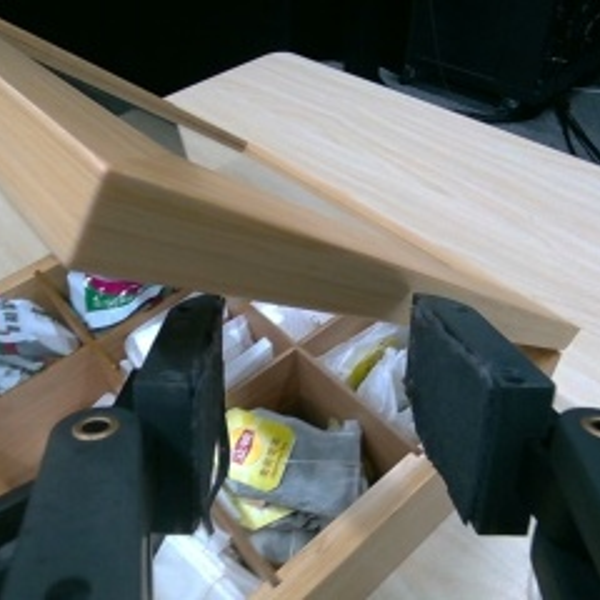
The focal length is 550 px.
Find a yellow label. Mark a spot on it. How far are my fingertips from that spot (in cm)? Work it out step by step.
Where the fingertips would meet: at (311, 331), depth ≈ 11.2 cm
Yellow label: at (261, 436), depth ≈ 22.7 cm
Ahead = object depth − fingertip depth = 22.7 − 11.2 = 11.5 cm
Right of the fingertips ≈ -1.2 cm
Down from the fingertips ≈ 5.1 cm
Distance = √(ahead² + right² + down²) = √(11.5² + (-1.2)² + 5.1²) = 12.6 cm
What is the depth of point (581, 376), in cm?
30.6
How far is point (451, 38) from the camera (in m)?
1.634
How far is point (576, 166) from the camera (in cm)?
44.9
